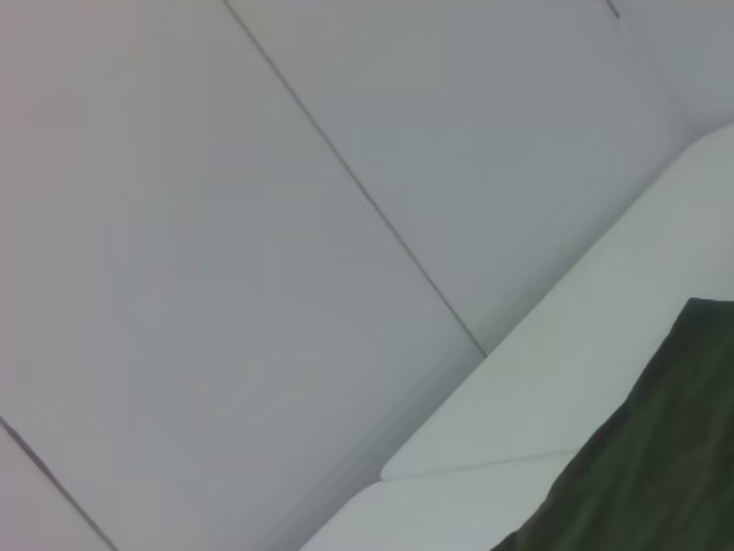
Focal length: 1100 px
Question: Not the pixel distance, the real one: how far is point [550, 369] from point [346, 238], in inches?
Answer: Best guess: 10.4 in.

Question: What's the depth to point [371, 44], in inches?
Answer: The depth is 44.4 in.

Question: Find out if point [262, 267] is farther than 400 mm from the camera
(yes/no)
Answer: yes

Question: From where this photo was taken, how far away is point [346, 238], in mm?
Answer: The depth is 1079 mm.

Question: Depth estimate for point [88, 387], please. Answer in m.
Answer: About 0.935 m.

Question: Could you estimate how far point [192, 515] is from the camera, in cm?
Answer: Looks like 95.5 cm.

